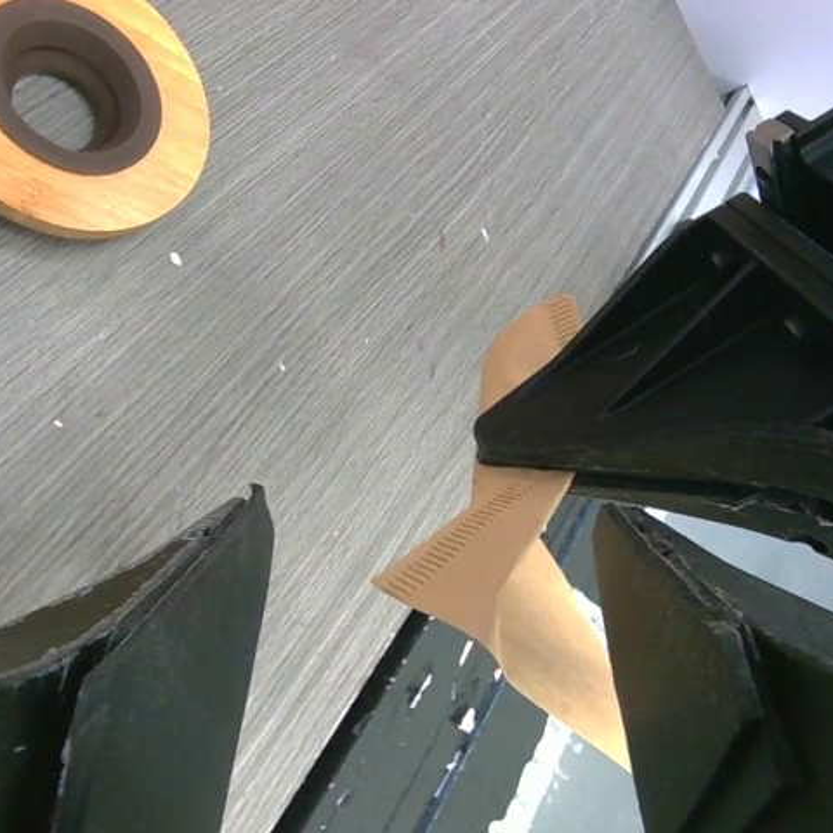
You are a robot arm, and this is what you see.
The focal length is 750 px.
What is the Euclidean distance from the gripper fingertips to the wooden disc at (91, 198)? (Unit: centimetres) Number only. 18.8
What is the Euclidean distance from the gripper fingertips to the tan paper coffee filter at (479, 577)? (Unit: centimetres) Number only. 2.0
